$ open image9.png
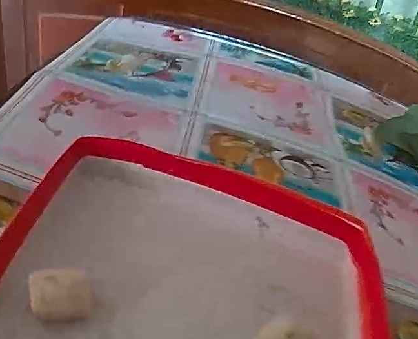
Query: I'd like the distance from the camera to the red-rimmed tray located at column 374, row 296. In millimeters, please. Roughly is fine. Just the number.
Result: 210
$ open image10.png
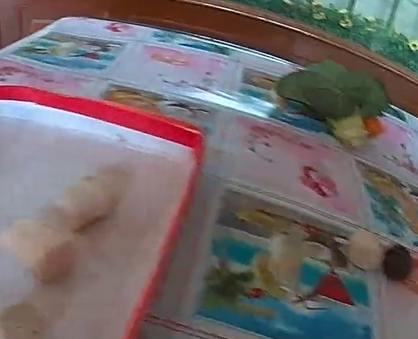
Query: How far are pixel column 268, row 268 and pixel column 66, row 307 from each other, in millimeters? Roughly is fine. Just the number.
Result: 133
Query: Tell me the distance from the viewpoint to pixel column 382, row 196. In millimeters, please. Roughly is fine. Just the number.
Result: 390
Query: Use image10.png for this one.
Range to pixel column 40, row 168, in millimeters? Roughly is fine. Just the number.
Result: 278
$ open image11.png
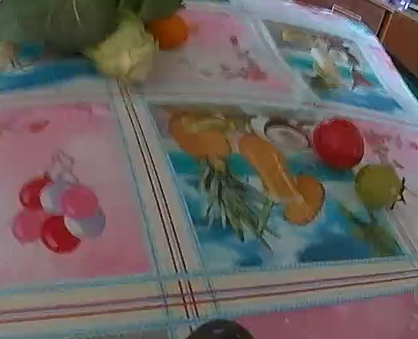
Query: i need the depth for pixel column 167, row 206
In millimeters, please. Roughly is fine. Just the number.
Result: 177
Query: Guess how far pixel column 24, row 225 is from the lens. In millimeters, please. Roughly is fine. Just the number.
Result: 150
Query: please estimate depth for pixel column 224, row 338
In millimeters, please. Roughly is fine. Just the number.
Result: 118
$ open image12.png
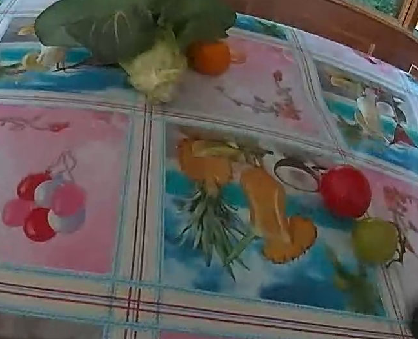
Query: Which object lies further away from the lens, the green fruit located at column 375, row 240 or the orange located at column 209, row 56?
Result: orange
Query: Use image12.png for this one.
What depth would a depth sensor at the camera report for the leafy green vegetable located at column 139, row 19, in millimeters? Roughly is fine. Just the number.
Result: 251
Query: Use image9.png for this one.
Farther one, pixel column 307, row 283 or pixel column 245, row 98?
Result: pixel column 245, row 98
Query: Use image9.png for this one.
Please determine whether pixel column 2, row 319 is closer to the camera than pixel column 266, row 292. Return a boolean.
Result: True
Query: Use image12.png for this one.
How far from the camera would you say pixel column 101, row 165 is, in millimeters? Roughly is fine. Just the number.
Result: 208
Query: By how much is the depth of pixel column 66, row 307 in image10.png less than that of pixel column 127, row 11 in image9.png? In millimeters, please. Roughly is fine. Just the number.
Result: 979
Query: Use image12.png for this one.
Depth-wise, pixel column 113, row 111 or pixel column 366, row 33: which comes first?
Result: pixel column 113, row 111
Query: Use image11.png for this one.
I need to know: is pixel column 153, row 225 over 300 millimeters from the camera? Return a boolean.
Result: False
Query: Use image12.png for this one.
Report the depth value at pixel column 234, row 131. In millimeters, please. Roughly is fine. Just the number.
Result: 268
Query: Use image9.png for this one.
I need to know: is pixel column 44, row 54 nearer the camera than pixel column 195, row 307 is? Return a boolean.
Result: False
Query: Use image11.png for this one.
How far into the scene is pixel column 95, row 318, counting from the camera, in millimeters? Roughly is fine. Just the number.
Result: 128
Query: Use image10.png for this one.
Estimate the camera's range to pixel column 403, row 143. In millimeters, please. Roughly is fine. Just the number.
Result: 534
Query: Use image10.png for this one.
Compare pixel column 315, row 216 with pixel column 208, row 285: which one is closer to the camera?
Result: pixel column 208, row 285
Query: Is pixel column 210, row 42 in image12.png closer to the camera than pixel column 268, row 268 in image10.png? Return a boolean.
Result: False
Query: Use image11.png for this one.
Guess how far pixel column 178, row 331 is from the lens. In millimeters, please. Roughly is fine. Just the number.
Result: 132
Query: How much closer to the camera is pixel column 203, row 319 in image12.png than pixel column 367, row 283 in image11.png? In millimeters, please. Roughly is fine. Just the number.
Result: 23
